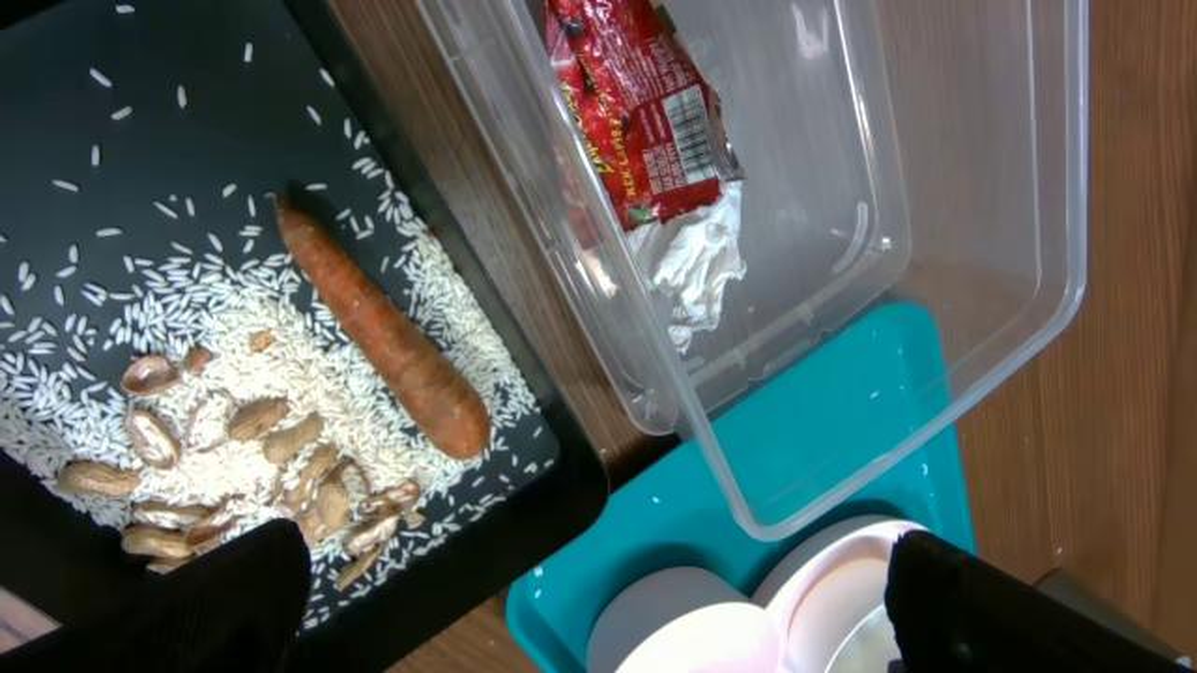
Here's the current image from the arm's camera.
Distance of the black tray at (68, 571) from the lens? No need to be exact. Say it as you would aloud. Twenty-three centimetres
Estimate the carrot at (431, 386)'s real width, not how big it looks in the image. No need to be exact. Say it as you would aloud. Two centimetres
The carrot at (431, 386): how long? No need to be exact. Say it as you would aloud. Twelve centimetres
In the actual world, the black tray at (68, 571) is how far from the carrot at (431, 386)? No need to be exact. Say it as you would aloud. Fifteen centimetres
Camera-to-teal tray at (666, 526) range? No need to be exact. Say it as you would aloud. Thirty-six centimetres
